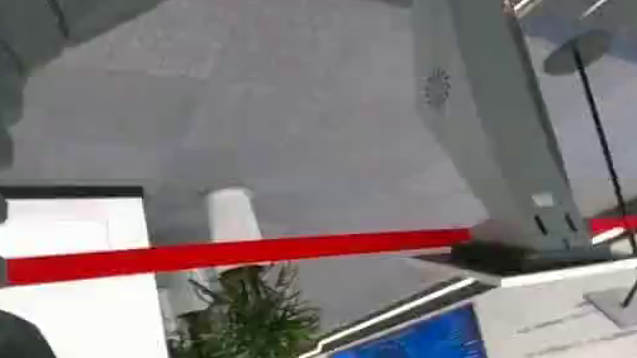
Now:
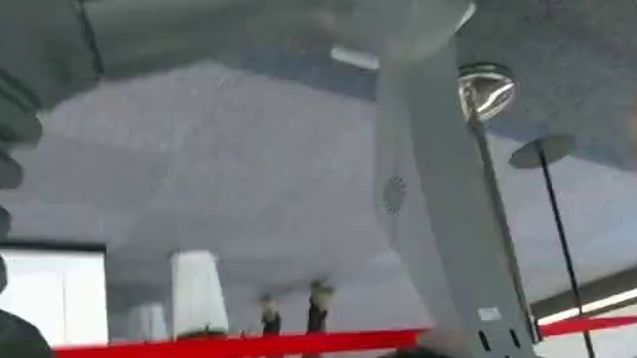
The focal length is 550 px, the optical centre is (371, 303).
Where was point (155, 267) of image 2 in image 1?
[192, 208]
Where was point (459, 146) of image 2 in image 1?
[500, 36]
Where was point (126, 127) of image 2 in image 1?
[157, 52]
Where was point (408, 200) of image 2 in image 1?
[453, 92]
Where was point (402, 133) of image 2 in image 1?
[442, 22]
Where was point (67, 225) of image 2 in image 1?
[105, 167]
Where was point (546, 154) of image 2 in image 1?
[582, 56]
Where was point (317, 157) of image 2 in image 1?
[347, 74]
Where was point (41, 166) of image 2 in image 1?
[76, 103]
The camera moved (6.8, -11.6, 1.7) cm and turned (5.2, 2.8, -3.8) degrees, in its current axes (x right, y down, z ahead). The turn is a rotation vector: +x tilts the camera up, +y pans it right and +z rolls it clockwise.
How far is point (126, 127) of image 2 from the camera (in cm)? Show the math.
In image 1: (157, 52)
Lens distortion: small
Corrected for the turn = (157, 52) rotated by (-5.2, -2.8, 3.8) degrees = (150, 92)
Disparity in y = 92 - 127 = -35 px
Pixels from centre = 92 - 303 = -211 px
Depth = (focal length × move down - pixels from centre × move ahead) / disparity = (550 × (-11.6) - (-211) × 1.7) / (-35) = (-6380 - (-358.7)) / (-35) = -6021.3 / (-35) = 172.0 cm
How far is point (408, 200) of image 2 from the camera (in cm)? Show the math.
In image 1: (453, 92)
Lens distortion: small
Corrected for the turn = (453, 92) rotated by (-5.2, -2.8, 3.8) degrees = (435, 153)
Disparity in y = 153 - 200 = -47 px
Pixels from centre = 153 - 303 = -150 px
Depth = (focal length × move down - pixels from centre × move ahead) / disparity = (550 × (-11.6) - (-150) × 1.7) / (-47) = (-6380 - (-255)) / (-47) = -6125 / (-47) = 130.3 cm
